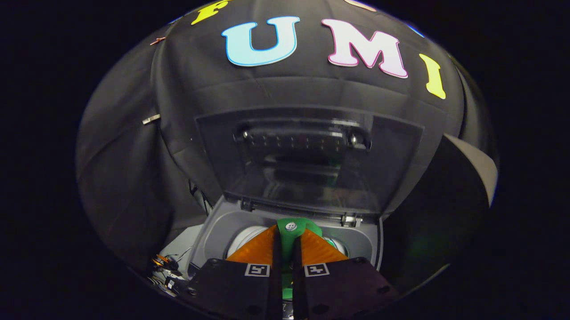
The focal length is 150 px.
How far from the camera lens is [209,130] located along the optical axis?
0.212 m

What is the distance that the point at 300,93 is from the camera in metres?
0.466

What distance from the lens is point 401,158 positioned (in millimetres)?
170

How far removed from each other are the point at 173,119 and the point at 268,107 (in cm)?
73.4

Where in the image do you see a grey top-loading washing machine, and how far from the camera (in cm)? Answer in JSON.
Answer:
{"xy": [213, 231], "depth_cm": 22.3}

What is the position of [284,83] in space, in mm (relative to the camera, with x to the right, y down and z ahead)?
(-13, -341, 447)

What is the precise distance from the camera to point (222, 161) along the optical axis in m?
0.247

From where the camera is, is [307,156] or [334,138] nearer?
[334,138]

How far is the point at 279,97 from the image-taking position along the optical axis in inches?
19.06

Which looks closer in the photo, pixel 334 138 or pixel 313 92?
pixel 334 138

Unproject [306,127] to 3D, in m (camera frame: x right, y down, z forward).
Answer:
(0.023, -0.055, 0.176)

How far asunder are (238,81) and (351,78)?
42.4cm

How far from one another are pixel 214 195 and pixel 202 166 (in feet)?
0.971

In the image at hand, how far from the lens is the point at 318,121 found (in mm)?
170

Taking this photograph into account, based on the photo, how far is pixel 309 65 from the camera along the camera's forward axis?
1.285 ft

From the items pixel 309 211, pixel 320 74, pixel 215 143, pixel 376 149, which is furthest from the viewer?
pixel 320 74

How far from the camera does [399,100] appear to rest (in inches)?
15.99

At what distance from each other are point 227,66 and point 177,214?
121.5 cm
